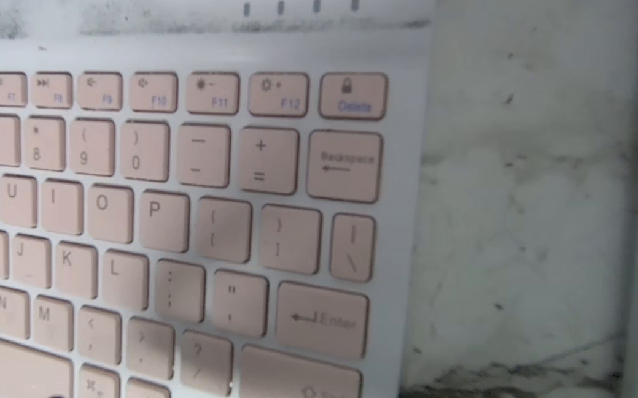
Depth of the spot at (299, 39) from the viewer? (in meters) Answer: 0.098 meters
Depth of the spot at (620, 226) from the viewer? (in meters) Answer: 0.093 meters
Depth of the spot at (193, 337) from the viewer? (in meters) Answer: 0.111 meters
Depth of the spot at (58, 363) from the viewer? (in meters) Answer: 0.119 meters
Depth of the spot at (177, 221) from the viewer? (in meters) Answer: 0.108 meters
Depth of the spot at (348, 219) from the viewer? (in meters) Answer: 0.101 meters
